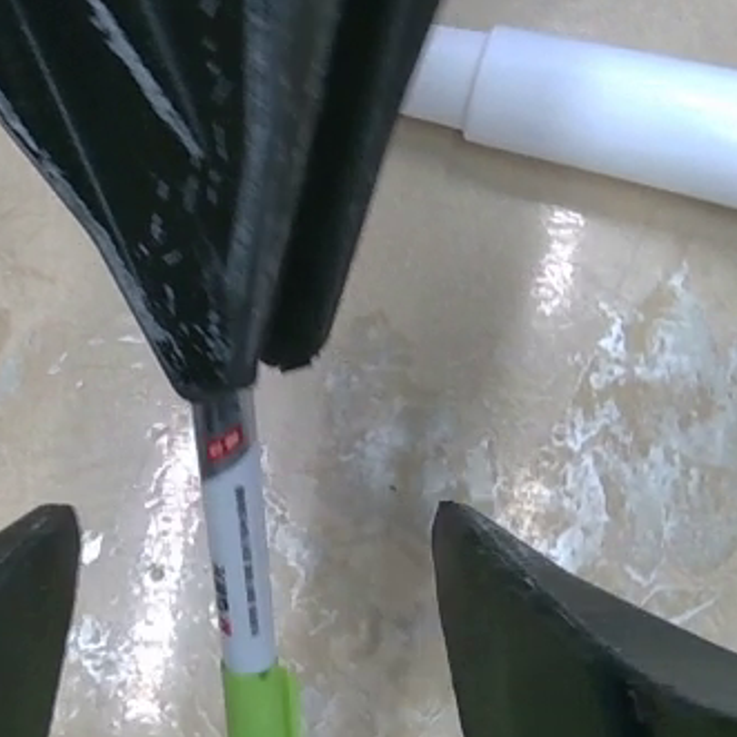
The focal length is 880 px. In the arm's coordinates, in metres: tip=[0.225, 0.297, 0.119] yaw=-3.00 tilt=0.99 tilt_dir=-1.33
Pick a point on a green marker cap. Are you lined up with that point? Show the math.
Green marker cap: pixel (259, 700)
Going straight down, the gripper lands at: (252, 524)
Error right in the image ≈ 0.000 m
Error up in the image ≈ -0.031 m
Image right, in the arm's axes = (cos(yaw), sin(yaw)) = (cos(-3.00), sin(-3.00)) = (-0.990, -0.141)
Image up, in the arm's axes = (-sin(yaw), cos(yaw)) = (0.141, -0.990)
Move = error right × image right + error up × image up = 0.000 × (-0.990, -0.141) + (-0.031) × (0.141, -0.990) = (-0.004, 0.031) m
Goal = tip + move = (0.225, 0.297) + (-0.004, 0.031) = (0.221, 0.328) m
Distance to move = √((-0.004)² + 0.031²) = 0.031 m
Lined up (within 0.02 m)? 0.031 ≥ 0.02, so no
